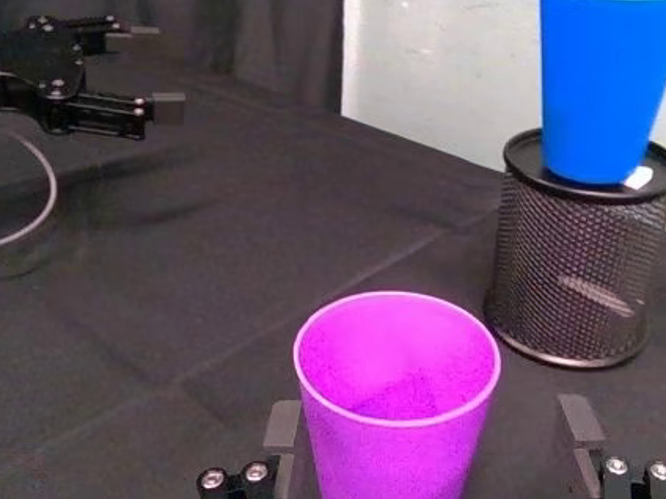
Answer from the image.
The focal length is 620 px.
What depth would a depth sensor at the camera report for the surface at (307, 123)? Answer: 63.4 centimeters
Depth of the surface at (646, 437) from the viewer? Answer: 26.4 centimeters
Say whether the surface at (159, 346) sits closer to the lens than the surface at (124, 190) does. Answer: yes
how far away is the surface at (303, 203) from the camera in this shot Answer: 47.2 centimeters
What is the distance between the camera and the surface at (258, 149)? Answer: 57.0 centimeters
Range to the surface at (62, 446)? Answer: 26.7 centimeters
